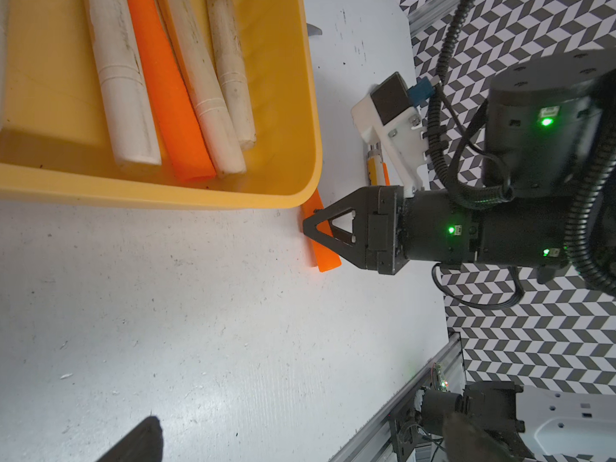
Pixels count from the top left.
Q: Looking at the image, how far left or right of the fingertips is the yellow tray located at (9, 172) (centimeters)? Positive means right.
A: -8.6
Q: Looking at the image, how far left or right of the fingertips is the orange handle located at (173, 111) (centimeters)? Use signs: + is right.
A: -7.4
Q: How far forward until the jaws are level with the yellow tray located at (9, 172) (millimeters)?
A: 29
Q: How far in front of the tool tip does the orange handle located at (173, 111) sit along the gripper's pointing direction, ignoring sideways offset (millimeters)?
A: 156
